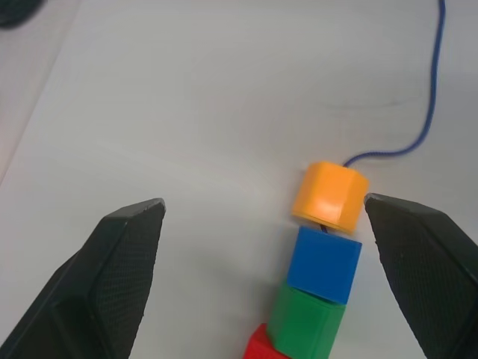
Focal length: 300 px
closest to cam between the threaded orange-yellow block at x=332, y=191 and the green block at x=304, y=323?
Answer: the green block
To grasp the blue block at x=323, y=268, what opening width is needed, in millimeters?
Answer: 35 mm
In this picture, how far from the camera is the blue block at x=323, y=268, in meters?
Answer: 0.160 m
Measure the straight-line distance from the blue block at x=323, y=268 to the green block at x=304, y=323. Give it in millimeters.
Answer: 30 mm
